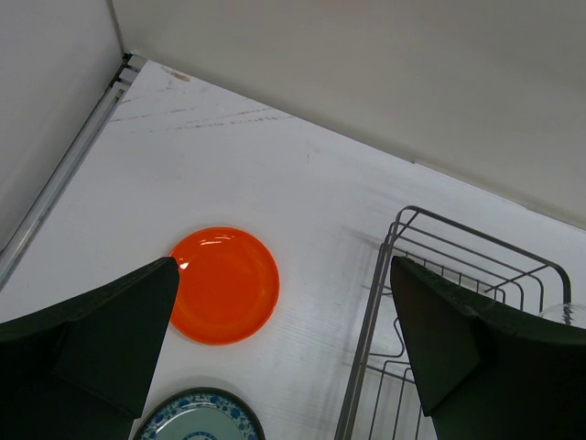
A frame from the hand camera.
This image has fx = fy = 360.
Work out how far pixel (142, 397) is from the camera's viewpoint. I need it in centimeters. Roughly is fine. 11 cm.
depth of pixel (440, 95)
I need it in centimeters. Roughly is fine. 49 cm.
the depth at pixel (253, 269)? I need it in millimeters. 487 mm.
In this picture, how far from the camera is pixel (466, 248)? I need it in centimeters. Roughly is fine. 58 cm.
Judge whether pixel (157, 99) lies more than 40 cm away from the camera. Yep.
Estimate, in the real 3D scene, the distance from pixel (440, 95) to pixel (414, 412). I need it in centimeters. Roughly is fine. 43 cm.
